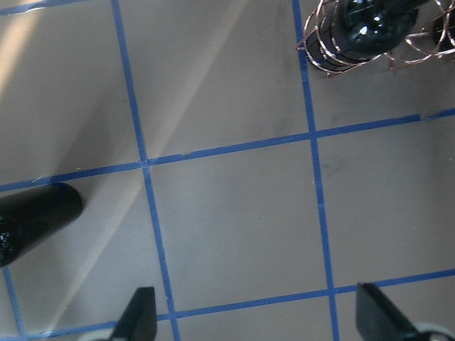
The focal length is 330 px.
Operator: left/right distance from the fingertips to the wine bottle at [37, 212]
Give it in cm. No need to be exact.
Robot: From here, 23 cm to the left.
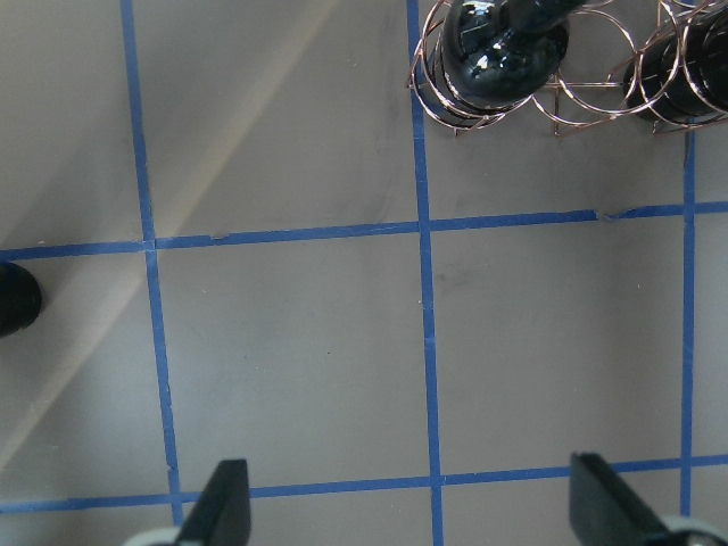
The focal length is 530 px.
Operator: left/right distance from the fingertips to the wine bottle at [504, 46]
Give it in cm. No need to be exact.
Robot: From here, 6 cm to the right.
